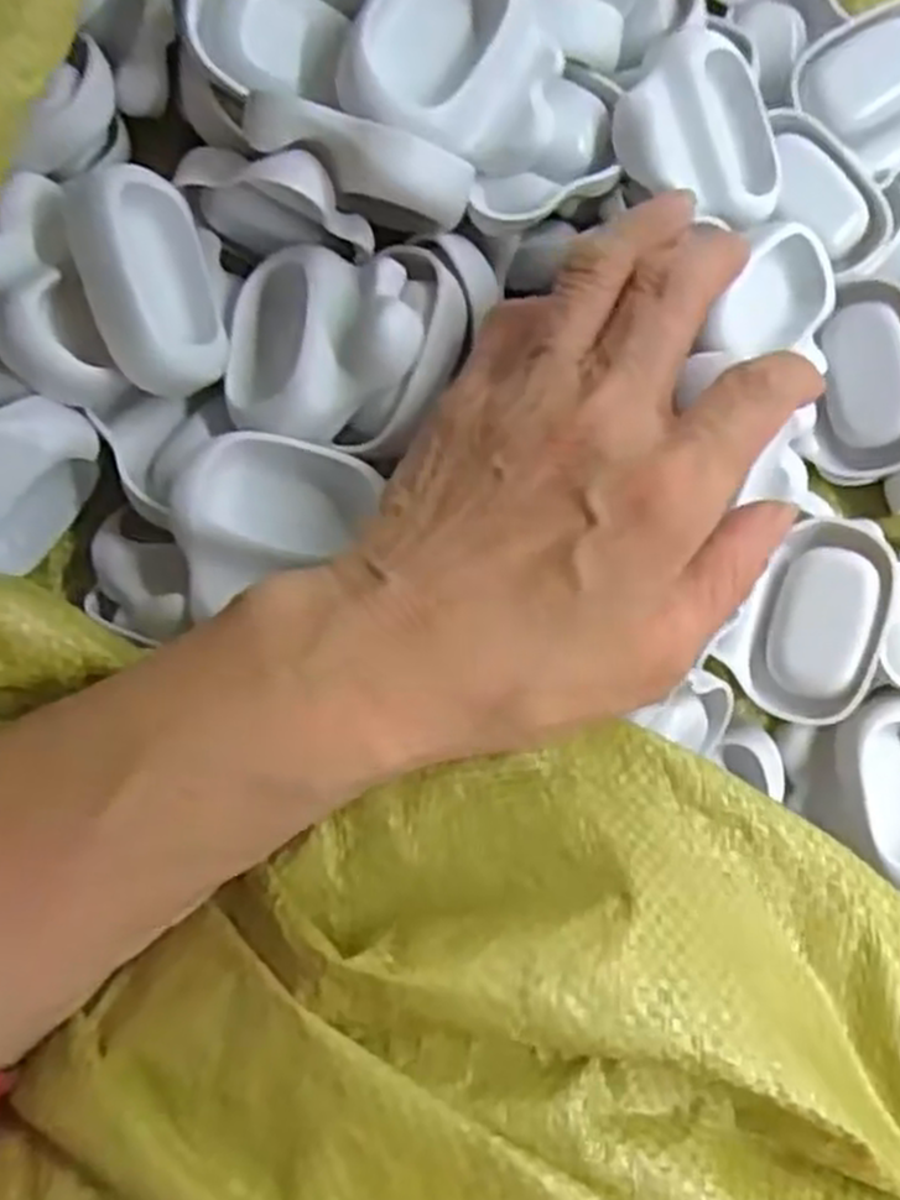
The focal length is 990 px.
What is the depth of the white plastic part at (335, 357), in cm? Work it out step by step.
Edge pixels: (229, 344), (421, 344)
Real size ≈ 5.5 cm
Size in the image = 421 − 229 = 192 px
Depth = focal length × real size / size in the image = 990 × 5.5 / 192 = 28.4 cm
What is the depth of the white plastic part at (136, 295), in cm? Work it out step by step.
Edge pixels: (108, 165), (198, 392)
Real size ≈ 6.9 cm
Size in the image = √((198 − 108)² + (392 − 165)²) = 244 px
Depth = focal length × real size / size in the image = 990 × 6.9 / 244 = 28.0 cm
